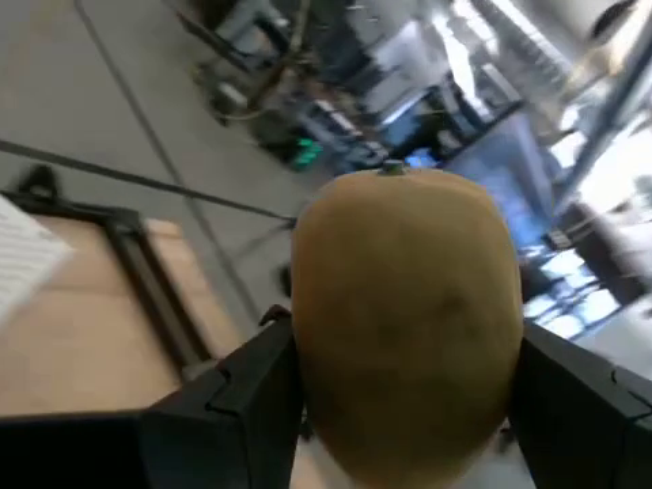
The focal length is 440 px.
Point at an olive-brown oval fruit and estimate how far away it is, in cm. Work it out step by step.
Location: (406, 313)
Opposite edges: (295, 339), (522, 324)
Span in the image = √((522 - 295)² + (339 - 324)²) = 227 px
True span ≈ 4.5 cm
Depth = focal length · true span / span in the image = 440 · 4.5 / 227 = 8.7 cm
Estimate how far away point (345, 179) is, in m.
0.090
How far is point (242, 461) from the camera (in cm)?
6.2
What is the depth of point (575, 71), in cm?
356.6
